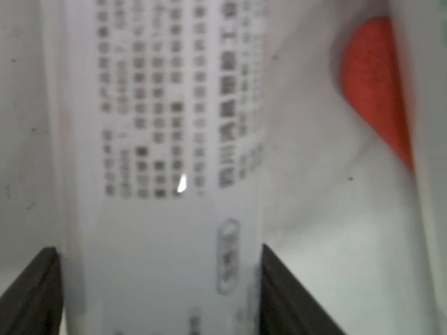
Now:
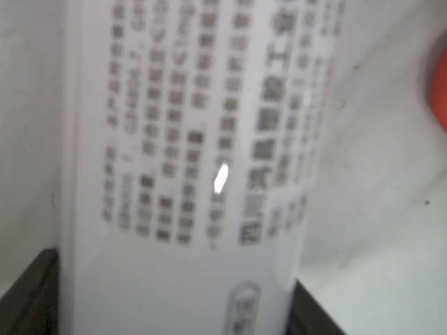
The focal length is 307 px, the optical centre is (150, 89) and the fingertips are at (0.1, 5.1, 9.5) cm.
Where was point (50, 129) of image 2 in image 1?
[3, 125]
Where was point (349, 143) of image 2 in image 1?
[275, 127]
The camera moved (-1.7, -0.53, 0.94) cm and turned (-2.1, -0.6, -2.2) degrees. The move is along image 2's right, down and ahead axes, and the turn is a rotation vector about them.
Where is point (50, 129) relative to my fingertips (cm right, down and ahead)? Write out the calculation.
Same point in image 1: (3, 125)
Lens distortion: small
With the camera's turn undone = (3, 125) rotated by (2.1, 0.6, 2.2) degrees = (6, 108)
Disparity in x = 6 - 50 = -44 px
Pixels from centre = 6 - 150 = -144 px
Depth = (focal length * move right - pixels from centre * move ahead) / disparity = (307 * (-1.7) - (-144) * 0.94) / (-44) = (-521.9 - (-135.36)) / (-44) = -386.54 / (-44) = 8.8 cm
Right of the camera = (x - centre x) * depth / focal length = (50 - 150) * 8.8 / 307 = -2.9 cm
Down from the camera = (y - centre y) * depth / focal length = (129 - 89) * 8.8 / 307 = 1.1 cm
From the fingertips = (right, down, depth) - fingertips = (-2.9, 1.1, 8.8) - (0.1, 5.1, 9.5) = (-3.0, -4.0, -0.7) cm
Would the fingertips close on that exact spot? no
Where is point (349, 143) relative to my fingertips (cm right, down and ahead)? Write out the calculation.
Same point in image 1: (275, 127)
Lens distortion: small
With the camera's turn undone = (275, 127) rotated by (2.1, 0.6, 2.2) degrees = (277, 121)
Disparity in x = 277 - 349 = -72 px
Pixels from centre = 277 - 150 = 127 px
Depth = (focal length * move right - pixels from centre * move ahead) / disparity = (307 * (-1.7) - 127 * 0.94) / (-72) = (-521.9 - 119.38) / (-72) = -641.28 / (-72) = 8.9 cm
Right of the camera = (x - centre x) * depth / focal length = (349 - 150) * 8.9 / 307 = 5.8 cm
Down from the camera = (y - centre y) * depth / focal length = (143 - 89) * 8.9 / 307 = 1.6 cm
From the fingertips = (right, down, depth) - fingertips = (5.8, 1.6, 8.9) - (0.1, 5.1, 9.5) = (5.7, -3.5, -0.6) cm
Would the fingertips close on that exact spot? no
